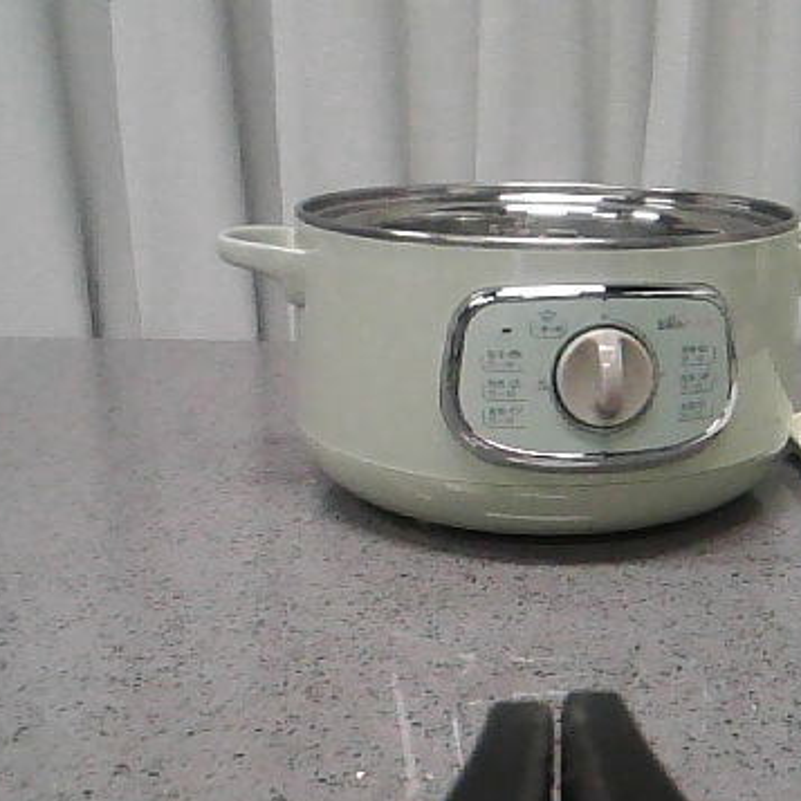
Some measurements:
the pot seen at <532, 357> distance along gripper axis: 13 inches
